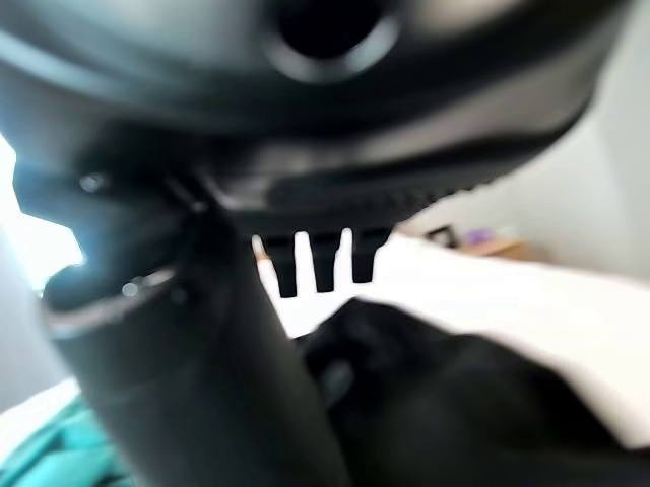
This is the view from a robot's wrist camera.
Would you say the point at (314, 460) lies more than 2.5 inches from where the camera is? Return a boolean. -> True
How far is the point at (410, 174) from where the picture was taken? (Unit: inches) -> Around 2.6 inches.
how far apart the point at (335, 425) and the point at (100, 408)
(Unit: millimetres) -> Around 116 millimetres.
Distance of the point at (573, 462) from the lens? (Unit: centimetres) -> Around 9.1 centimetres.
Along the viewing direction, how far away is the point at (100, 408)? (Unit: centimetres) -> Around 8.2 centimetres.
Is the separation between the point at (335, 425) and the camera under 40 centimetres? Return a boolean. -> True
